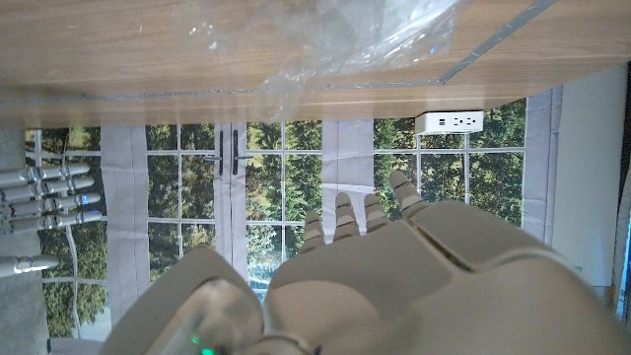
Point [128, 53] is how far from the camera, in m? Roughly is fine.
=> 0.26 m
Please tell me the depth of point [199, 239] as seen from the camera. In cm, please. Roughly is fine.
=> 69 cm
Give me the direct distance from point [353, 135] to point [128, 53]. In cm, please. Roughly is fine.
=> 51 cm
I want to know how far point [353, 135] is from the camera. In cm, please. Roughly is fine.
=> 64 cm
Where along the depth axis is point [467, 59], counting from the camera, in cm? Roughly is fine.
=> 28 cm
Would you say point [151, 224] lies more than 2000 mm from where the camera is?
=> no
